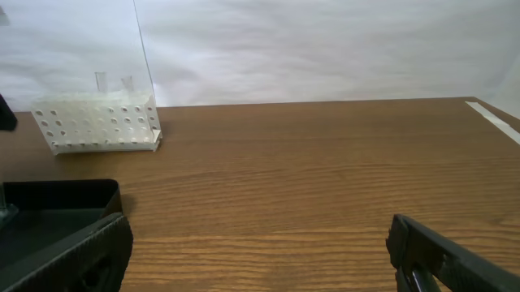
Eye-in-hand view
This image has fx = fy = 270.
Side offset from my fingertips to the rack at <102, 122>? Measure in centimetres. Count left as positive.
27.8
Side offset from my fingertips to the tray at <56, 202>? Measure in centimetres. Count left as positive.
26.5
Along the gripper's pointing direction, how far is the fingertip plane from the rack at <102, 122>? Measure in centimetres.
30.0
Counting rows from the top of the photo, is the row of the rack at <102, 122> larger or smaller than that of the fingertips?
smaller
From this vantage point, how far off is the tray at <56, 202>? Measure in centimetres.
32.8
